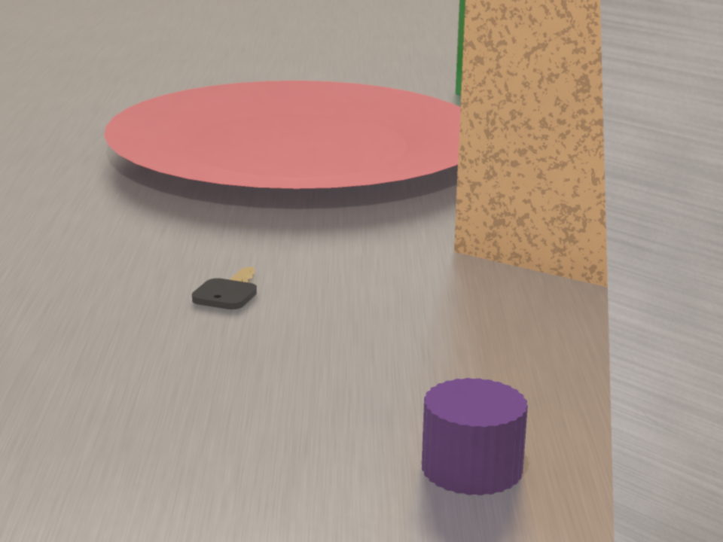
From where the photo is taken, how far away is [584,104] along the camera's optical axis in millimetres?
665

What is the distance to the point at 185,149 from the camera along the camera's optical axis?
888mm

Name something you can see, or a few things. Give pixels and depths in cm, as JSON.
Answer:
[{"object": "key", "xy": [227, 290], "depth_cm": 66.9}]

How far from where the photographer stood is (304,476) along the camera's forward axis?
0.510 m

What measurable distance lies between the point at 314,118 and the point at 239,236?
0.238 meters

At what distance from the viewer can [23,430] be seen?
0.540 m

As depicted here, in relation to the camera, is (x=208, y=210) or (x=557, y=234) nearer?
(x=557, y=234)

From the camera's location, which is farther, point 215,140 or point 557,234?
point 215,140

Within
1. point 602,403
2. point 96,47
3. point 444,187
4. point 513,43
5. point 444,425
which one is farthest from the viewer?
point 96,47

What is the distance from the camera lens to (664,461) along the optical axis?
1.274ft

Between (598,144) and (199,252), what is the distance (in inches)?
8.84

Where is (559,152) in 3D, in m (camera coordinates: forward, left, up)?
(0.680, -0.103, 0.061)

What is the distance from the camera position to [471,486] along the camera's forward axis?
1.635ft

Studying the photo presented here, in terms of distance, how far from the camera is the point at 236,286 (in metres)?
0.674

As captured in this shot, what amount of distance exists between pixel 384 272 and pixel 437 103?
0.298 m

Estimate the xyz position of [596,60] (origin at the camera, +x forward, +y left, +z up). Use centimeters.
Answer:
(65.4, -11.7, 10.5)

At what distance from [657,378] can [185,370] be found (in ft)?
0.895

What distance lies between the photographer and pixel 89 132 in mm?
939
